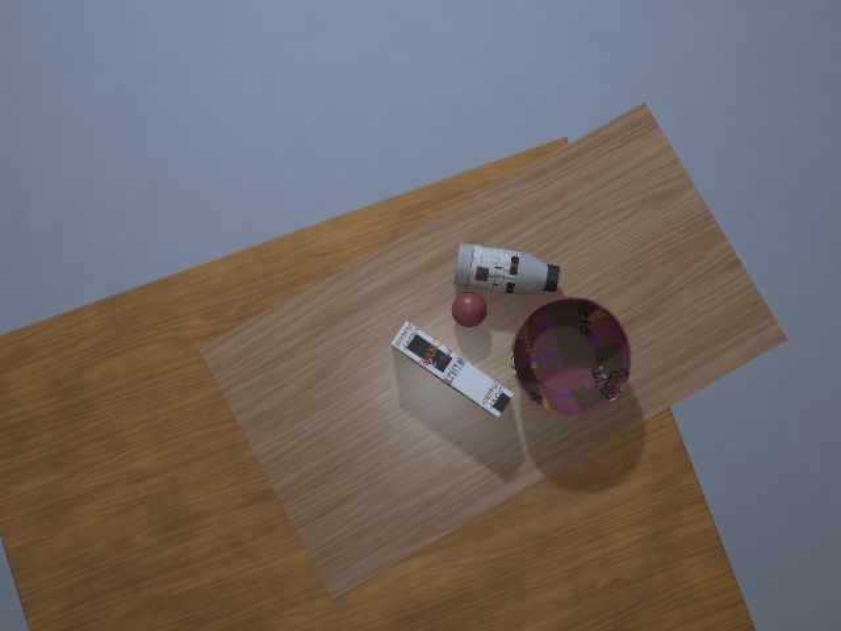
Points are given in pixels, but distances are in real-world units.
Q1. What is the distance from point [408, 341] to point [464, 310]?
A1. Around 7 centimeters

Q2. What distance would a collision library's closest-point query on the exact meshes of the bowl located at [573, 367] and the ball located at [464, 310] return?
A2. Around 4 centimeters

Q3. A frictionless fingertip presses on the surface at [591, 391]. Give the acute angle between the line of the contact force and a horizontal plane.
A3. Around 37 deg

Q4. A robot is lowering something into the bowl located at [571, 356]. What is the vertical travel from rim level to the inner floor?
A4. Around 6 centimeters

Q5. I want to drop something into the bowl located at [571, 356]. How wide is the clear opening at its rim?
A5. Around 12 centimeters

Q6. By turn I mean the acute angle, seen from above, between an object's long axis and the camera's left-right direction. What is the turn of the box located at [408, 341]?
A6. Around 34 deg

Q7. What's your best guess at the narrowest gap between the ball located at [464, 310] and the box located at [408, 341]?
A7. Around 3 centimeters

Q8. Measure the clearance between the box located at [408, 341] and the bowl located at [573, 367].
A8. Around 1 centimeter

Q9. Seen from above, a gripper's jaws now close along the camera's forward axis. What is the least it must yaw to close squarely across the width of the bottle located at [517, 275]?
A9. Around 9 deg

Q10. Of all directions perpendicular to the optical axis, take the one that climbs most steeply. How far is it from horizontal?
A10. Around 6 deg

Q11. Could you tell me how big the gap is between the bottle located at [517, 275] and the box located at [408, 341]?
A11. Around 7 centimeters

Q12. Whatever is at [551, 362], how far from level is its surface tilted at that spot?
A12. Around 0 deg

